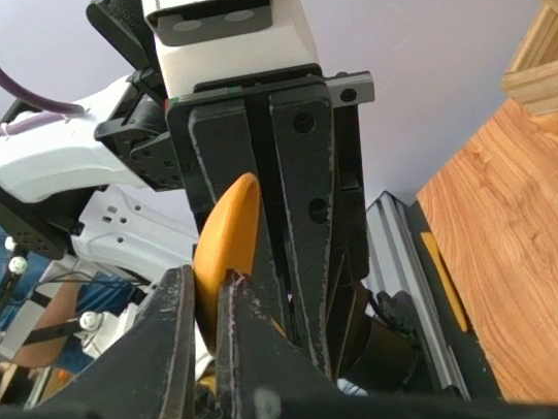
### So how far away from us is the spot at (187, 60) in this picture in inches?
About 9.8 in

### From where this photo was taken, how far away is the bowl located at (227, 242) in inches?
About 5.6 in

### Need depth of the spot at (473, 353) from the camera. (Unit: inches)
About 23.6 in

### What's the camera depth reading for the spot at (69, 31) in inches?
About 31.5 in

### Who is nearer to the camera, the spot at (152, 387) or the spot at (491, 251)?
The spot at (152, 387)

